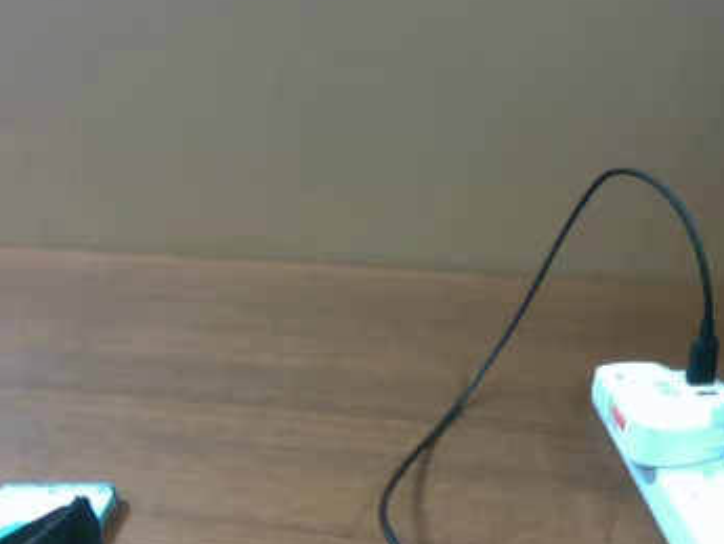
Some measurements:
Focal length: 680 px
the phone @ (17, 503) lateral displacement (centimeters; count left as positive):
21.0
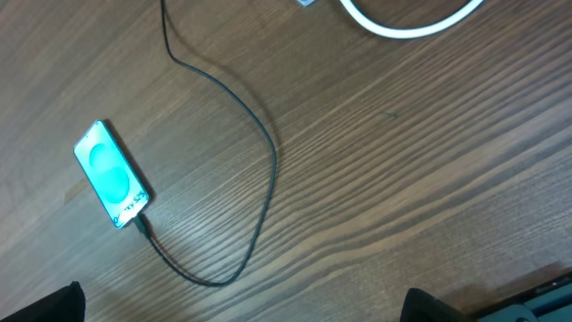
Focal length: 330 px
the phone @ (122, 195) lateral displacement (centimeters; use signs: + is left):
16.2
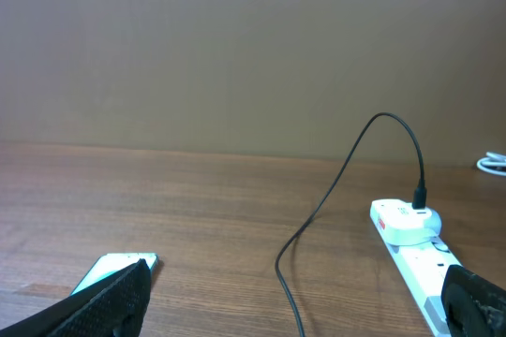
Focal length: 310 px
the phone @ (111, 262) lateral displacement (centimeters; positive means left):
21.2
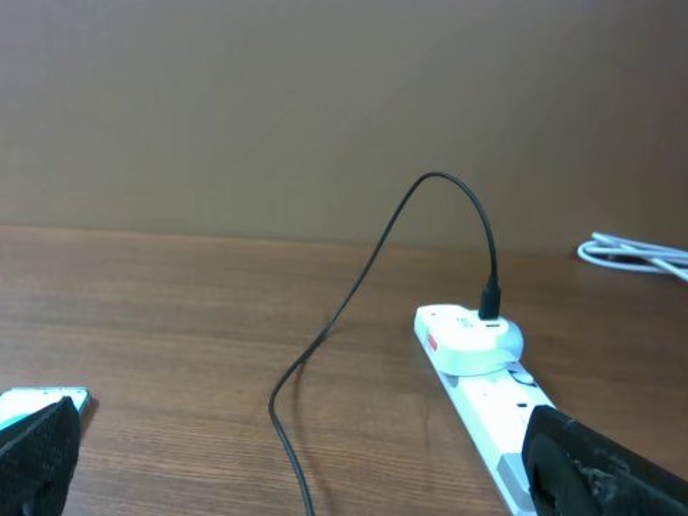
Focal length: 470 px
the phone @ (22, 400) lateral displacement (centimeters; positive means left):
21.0
